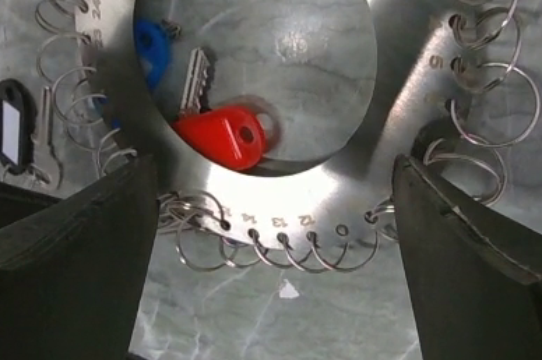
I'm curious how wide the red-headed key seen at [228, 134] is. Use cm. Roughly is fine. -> Approximately 2 centimeters
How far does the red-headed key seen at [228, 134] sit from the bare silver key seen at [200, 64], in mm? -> Approximately 26 millimeters
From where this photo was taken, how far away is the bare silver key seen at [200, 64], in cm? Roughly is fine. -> Approximately 19 centimeters
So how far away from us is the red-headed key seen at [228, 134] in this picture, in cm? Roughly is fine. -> Approximately 18 centimeters
